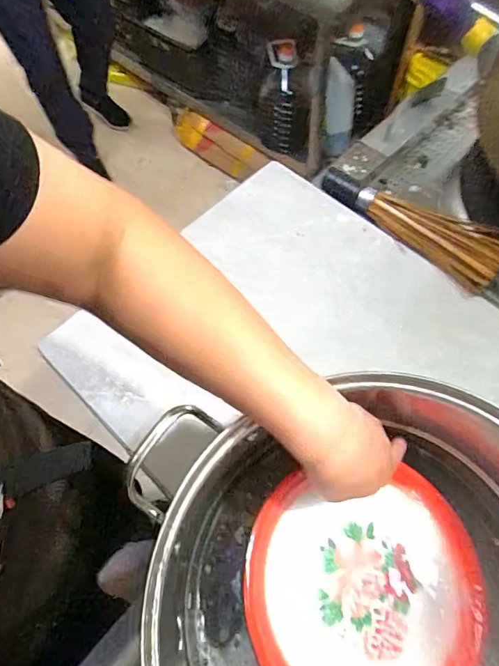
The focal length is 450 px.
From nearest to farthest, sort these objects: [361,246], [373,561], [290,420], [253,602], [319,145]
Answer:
[290,420] < [253,602] < [373,561] < [361,246] < [319,145]

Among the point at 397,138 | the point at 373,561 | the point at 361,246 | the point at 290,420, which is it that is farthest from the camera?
the point at 397,138

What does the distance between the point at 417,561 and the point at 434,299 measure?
0.348 metres

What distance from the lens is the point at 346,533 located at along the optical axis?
444 millimetres

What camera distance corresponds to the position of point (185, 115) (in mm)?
1798

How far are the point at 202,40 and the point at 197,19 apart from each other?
0.064 m

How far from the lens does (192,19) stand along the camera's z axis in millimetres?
1515

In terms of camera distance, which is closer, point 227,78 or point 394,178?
point 394,178

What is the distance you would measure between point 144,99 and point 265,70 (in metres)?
0.653

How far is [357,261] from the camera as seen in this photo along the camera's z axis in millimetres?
660

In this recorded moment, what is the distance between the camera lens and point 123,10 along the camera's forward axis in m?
1.666

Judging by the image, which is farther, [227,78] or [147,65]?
[147,65]

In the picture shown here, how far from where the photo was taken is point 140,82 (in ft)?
6.083

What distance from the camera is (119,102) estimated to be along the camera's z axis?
75.38 inches

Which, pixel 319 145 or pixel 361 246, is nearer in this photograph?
pixel 361 246

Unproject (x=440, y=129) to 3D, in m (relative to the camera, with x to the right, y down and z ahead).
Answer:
(0.373, -0.395, 0.872)

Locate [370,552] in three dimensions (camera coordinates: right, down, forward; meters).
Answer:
(0.121, 0.220, 0.441)

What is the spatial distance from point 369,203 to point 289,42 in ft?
2.865

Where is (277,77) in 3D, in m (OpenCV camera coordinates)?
(0.090, -0.813, 1.443)

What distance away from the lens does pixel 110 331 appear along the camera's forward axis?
2.001ft

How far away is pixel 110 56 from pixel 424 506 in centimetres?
201.4

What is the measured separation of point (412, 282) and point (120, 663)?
0.600 meters

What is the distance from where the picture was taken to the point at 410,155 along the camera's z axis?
81.9cm
